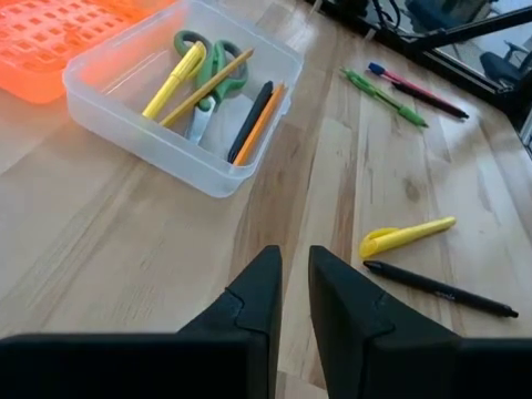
<question>If the green-handled scissors were moved to the opposite side of the gripper, would it then be to the left of the gripper from the camera's view?
a: yes
b: no</question>
<answer>b</answer>
<question>Would pushing the green-handled scissors toward the gripper mean moving it leftward in the camera's view?
a: yes
b: no</question>
<answer>b</answer>
